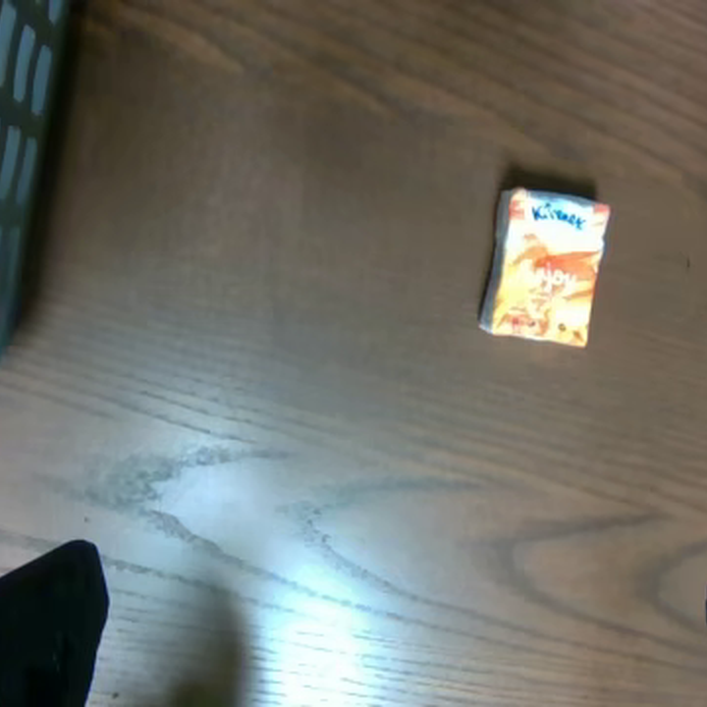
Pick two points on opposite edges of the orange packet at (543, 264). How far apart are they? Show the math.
Actual span ≈ 7.1 cm
Opposite edges: (532, 339), (555, 193)
Span in pixels = √((555 - 532)² + (339 - 193)²) = 148 px
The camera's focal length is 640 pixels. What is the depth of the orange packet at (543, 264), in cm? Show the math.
Distance = focal length · actual span / span in pixels = 640 · 7.1 / 148 = 30.7 cm
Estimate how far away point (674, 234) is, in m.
0.35
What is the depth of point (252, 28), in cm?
30.5
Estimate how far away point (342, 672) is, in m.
0.35
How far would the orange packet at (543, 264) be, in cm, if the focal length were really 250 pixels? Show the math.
Distance = focal length · actual span / span in pixels = 250 · 7.1 / 148 = 12.0 cm
